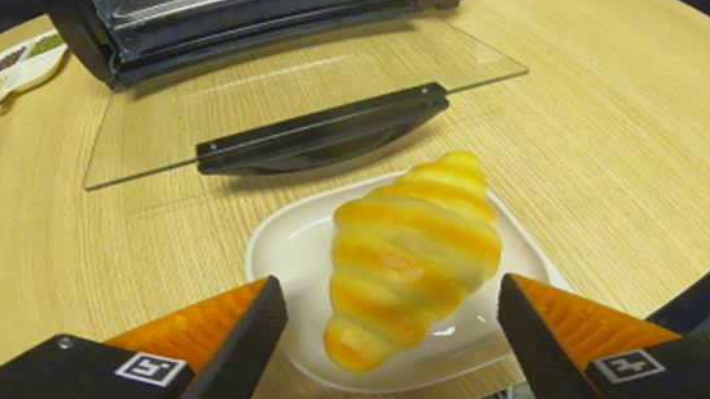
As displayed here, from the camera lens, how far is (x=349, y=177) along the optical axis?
26.0 cm

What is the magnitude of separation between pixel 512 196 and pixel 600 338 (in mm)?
154

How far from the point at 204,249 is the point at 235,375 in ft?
0.47

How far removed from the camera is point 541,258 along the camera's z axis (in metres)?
0.20

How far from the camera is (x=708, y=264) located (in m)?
0.20

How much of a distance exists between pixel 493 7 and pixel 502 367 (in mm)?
392

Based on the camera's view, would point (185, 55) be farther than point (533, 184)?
Yes

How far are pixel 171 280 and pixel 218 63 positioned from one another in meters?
0.23

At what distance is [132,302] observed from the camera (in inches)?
8.72

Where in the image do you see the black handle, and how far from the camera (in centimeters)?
(325, 134), 23.1 centimeters

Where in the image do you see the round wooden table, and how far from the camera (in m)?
(652, 101), 0.279 m

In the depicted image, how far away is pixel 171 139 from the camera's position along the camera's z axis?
29.6 cm

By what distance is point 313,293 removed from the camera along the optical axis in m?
0.21

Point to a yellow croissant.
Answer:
(410, 259)

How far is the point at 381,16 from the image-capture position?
0.34m

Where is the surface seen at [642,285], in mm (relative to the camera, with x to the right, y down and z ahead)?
(165, 65, 201)

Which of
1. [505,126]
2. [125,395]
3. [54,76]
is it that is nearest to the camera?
[125,395]

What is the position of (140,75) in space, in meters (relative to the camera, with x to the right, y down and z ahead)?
(-0.186, -0.114, 0.310)

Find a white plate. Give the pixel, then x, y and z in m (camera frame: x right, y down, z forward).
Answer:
(293,259), at (-0.034, 0.038, 0.226)

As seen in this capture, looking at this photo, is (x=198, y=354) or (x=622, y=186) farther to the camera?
(x=622, y=186)

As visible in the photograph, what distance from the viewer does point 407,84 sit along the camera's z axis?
31.0 centimetres
